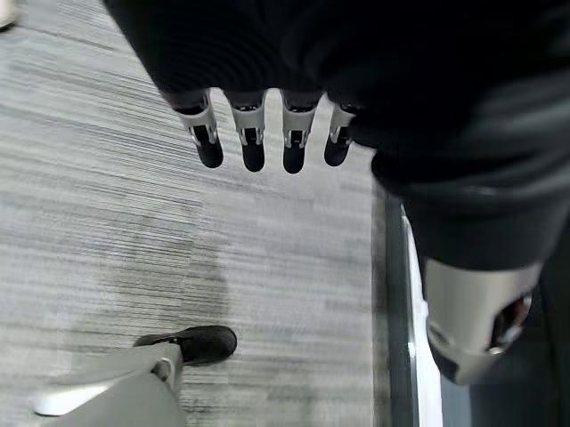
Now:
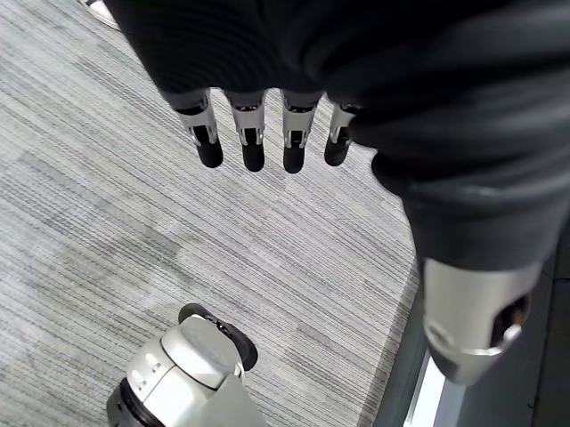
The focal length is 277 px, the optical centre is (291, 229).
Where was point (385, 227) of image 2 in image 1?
[329, 232]
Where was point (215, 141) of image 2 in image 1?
on the gripper
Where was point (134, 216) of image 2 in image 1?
[18, 377]
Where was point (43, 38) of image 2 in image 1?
out of view
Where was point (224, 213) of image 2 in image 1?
[128, 315]
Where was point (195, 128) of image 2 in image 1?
on the gripper
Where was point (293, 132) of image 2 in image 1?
on the gripper
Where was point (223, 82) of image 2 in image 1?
on the gripper
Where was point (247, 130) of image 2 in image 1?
on the gripper
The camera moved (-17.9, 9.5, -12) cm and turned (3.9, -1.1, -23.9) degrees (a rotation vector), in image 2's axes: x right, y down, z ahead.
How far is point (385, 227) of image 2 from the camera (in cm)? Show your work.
Match in image 1: (329, 232)
Lens distortion: small
With the camera's turn undone = (329, 232) rotated by (-3.9, 1.1, 23.9) degrees = (326, 267)
Shift in x = 326 - 385 = -59 px
Pixels from centre = 326 - 291 = 35 px
Depth = (focal length · move right - pixels from centre · move ahead) / shift = (277 · (-17.9) - 35 · (-12)) / (-59) = (-4958.3 - (-420)) / (-59) = -4538.3 / (-59) = 76.9 cm
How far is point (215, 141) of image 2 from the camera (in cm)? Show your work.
Match in image 1: it moves with the camera, so can't triangulate
Depth by eye ≈ 15.2 cm
